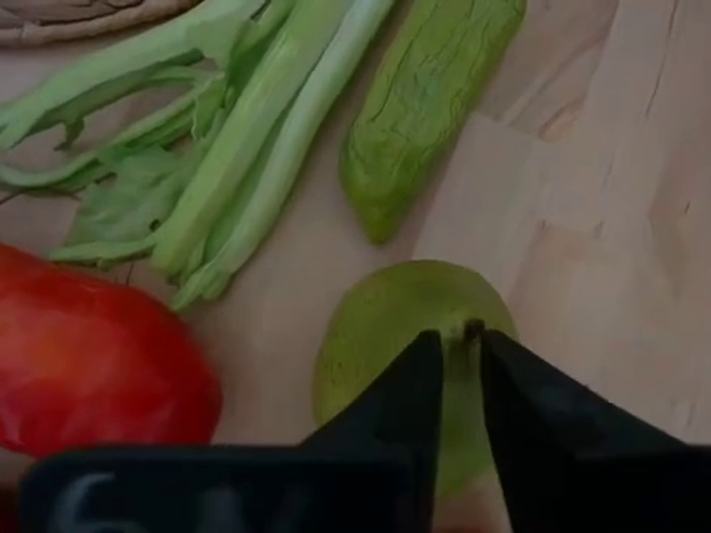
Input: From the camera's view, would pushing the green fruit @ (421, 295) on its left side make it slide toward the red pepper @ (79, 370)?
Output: no
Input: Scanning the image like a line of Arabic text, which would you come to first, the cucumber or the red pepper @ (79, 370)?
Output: the cucumber
